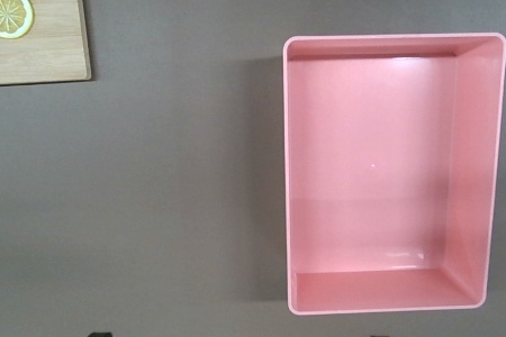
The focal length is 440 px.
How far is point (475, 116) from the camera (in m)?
0.530
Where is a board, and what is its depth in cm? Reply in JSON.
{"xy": [24, 61], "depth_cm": 54.2}
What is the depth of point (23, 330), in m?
0.628
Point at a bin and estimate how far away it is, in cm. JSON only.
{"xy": [479, 162], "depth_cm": 52.2}
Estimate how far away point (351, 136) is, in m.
0.581
